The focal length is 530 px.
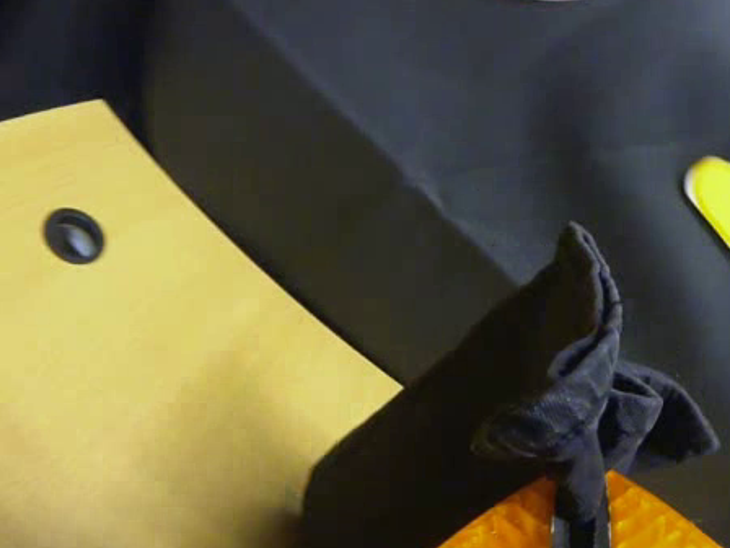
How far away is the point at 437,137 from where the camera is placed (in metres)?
0.39

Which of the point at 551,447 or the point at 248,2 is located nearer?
the point at 551,447

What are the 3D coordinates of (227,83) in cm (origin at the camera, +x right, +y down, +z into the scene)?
(-13.5, -17.6, 42.0)

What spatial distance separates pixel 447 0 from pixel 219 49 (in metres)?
0.20

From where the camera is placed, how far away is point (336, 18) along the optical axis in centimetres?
37.3

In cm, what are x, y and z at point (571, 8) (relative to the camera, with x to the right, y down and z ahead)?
(13.3, -22.8, 32.4)

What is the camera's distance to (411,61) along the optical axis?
1.218 feet

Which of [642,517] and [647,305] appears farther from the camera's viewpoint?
[647,305]

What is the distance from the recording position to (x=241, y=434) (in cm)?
35.2

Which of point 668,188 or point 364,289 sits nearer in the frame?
point 668,188

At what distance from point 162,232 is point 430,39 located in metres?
0.28

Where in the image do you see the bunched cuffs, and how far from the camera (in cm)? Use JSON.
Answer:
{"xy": [566, 390], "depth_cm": 10.9}

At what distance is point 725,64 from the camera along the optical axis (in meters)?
0.30

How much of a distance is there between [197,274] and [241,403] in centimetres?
13.2

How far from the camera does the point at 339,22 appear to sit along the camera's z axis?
37.4 centimetres

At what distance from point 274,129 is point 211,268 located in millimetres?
142

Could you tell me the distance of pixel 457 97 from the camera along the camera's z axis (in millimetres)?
372

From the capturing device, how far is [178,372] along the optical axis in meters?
0.35
